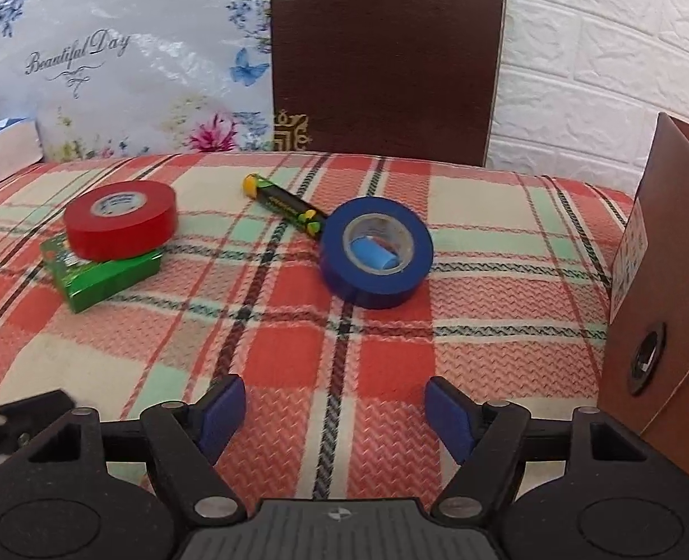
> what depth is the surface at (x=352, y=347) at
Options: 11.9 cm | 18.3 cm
18.3 cm
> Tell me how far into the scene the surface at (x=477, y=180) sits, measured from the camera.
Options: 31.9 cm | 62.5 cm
31.9 cm
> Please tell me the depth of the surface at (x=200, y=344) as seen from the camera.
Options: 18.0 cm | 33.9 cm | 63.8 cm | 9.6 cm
18.0 cm
